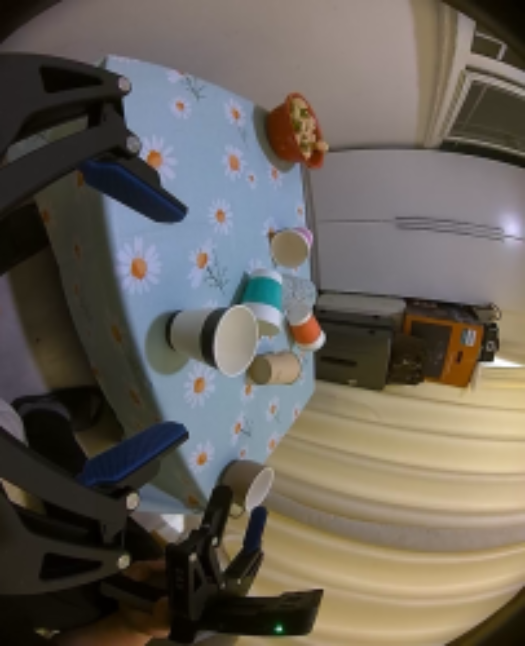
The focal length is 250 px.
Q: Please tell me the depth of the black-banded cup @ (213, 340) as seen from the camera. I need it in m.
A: 0.232 meters.
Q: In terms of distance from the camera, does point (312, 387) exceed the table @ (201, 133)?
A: Yep.
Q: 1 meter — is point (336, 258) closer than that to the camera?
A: Nope.
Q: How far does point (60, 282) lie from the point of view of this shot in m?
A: 0.478 meters.
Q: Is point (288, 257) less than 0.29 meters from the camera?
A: Nope.
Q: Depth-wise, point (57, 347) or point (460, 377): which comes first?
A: Point (57, 347).
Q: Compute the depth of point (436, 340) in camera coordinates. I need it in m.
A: 1.208 meters.
